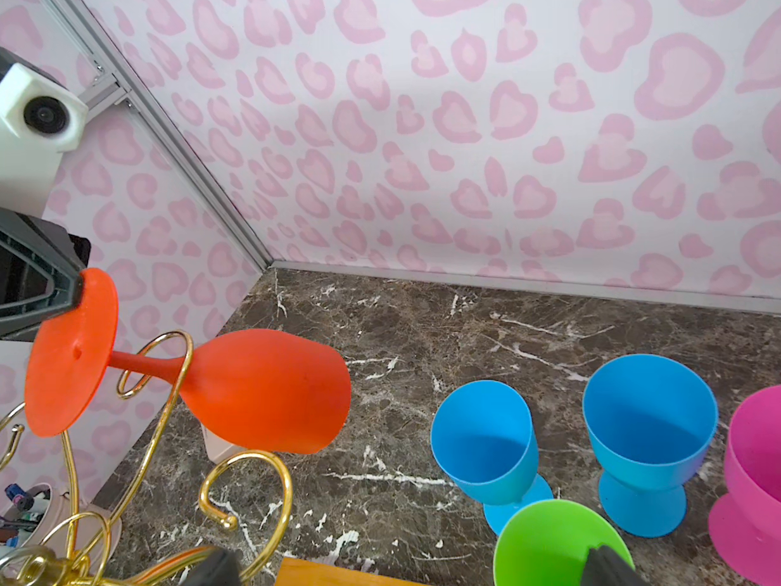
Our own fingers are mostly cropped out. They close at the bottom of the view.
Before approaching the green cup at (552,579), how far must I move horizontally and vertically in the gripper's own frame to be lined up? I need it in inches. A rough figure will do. 4 to the right, 7 down
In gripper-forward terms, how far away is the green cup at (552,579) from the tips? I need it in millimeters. 126
